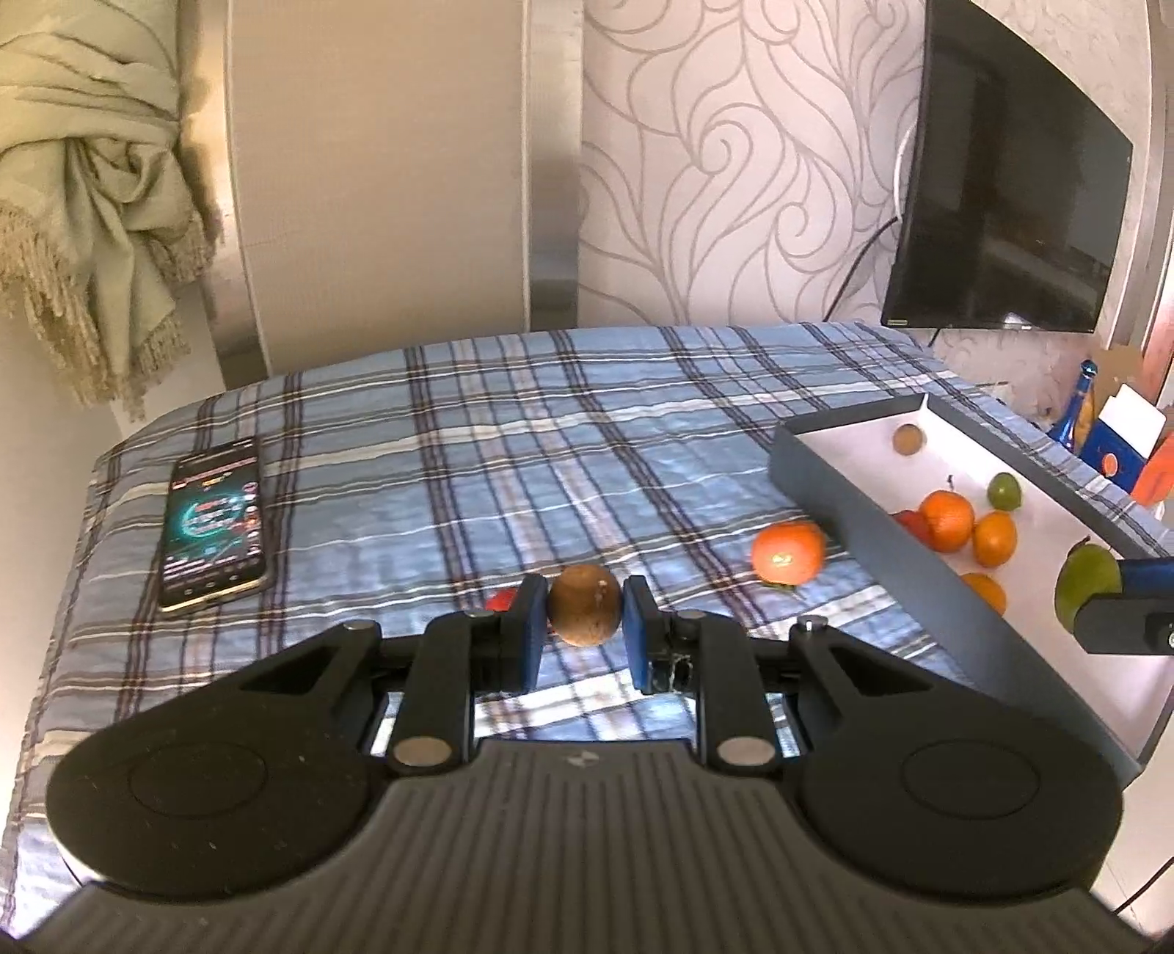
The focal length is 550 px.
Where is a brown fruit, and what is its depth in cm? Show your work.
Position in the image: (585, 594)
Endpoints: (584, 563), (584, 646)
Apparent size = 646 - 563 = 83 px
Actual size ≈ 2.2 cm
Depth = focal length * actual size / apparent size = 550 * 2.2 / 83 = 14.6 cm
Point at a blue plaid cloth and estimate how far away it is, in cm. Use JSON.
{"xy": [434, 475], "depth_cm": 34.6}
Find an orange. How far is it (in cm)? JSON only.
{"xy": [789, 551], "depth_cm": 25.7}
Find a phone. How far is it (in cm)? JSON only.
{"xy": [213, 518], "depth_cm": 28.9}
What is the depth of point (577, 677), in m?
0.23
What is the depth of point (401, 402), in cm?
40.9
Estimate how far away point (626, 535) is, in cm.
30.4
